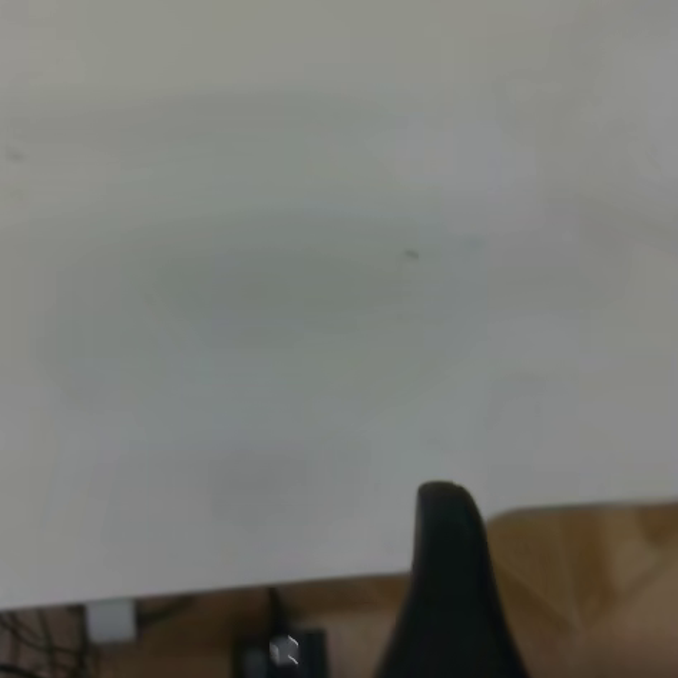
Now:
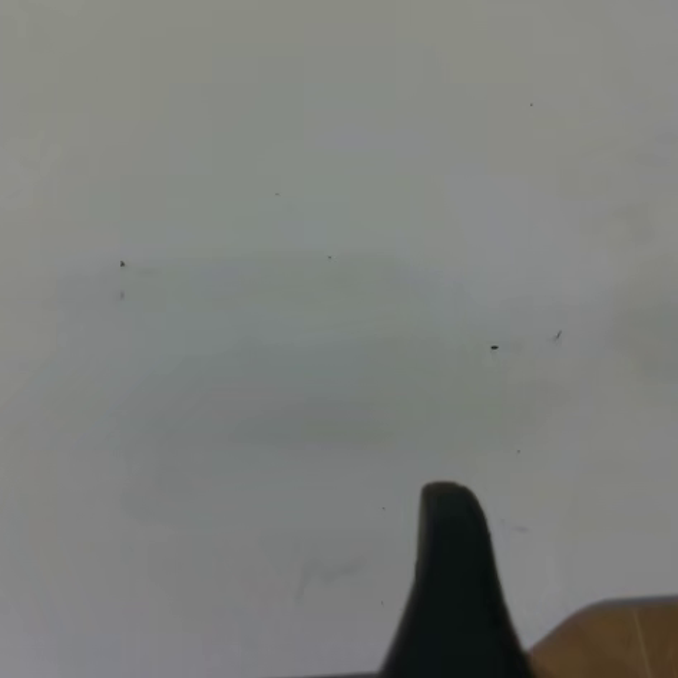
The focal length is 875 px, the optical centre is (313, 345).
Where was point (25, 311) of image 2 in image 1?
out of view
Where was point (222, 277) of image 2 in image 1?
[131, 177]
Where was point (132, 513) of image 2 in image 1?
[39, 429]
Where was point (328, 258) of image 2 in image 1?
[244, 159]
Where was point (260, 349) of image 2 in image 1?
[171, 256]
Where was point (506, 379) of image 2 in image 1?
[423, 291]
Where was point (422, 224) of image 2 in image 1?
[343, 123]
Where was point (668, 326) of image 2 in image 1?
[586, 236]
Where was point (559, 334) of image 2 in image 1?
[478, 245]
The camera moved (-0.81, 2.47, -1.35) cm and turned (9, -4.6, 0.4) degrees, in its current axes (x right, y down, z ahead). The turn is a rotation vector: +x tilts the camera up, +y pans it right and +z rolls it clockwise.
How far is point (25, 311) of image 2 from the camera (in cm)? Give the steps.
Same point in image 1: out of view, so can't triangulate
Depth by eye ≈ 48.9 cm
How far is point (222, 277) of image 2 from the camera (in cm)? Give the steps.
Same point in image 1: (131, 177)
Lens distortion: small
With the camera's turn undone = (131, 177) rotated by (-9, 4.6, -0.4) degrees = (205, 319)
Parallax in y = 319 − 277 = 42 px
Pixels from centre = 319 − 345 = -26 px
Depth = (focal length × move down − pixels from centre × move ahead) ÷ parallax = (875 × 2.47 − (-26) × (-1.35)) ÷ 42 = (2161.25 − 35.1) ÷ 42 = 2126.15 ÷ 42 = 50.6 cm
